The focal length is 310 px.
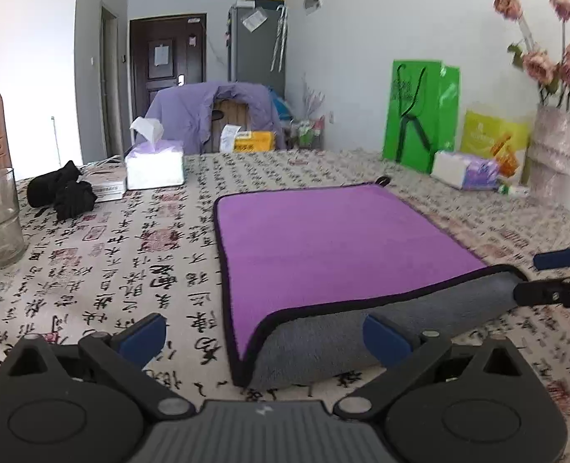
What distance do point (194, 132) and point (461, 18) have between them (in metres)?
1.06

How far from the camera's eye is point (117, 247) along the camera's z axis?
314 mm

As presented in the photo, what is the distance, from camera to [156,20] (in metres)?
3.62

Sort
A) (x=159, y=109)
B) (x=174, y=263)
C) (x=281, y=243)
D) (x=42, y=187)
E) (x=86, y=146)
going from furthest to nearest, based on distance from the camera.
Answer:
(x=86, y=146) → (x=159, y=109) → (x=42, y=187) → (x=281, y=243) → (x=174, y=263)

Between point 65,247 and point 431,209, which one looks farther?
point 431,209

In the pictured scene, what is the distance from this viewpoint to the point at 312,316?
0.19 meters

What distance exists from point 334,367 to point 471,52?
1096 millimetres

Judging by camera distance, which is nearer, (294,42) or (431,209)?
(431,209)

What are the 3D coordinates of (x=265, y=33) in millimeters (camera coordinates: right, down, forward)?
(-169, -2004, 2677)

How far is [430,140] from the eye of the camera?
63.6 cm

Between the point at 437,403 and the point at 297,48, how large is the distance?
9.782 ft

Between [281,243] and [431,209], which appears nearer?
[281,243]

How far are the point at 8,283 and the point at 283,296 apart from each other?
29.2 centimetres

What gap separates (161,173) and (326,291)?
1.195 ft

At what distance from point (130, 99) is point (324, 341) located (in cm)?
490.7

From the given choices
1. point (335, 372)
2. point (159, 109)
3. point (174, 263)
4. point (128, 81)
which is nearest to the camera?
point (335, 372)

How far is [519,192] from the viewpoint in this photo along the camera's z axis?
0.59 meters

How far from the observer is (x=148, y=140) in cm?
46.7

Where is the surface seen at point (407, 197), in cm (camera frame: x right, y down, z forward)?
(21.2, -5.8, 50.4)

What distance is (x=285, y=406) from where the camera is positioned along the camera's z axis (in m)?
0.06

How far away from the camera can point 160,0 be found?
11.214ft

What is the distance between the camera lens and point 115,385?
0.203ft

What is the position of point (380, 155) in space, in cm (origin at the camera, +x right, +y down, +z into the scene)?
(26.3, -20.7, 80.6)
